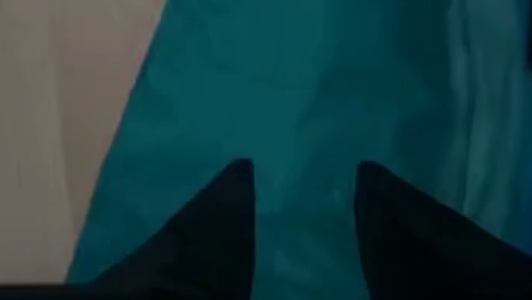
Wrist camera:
How far does the teal-green plastic bag at 336,55 sit to either side of the jaws?
Right 0.019 meters
What's the z-distance of the teal-green plastic bag at 336,55 from the camera?
A. 0.290 meters
B. 0.205 meters
B.
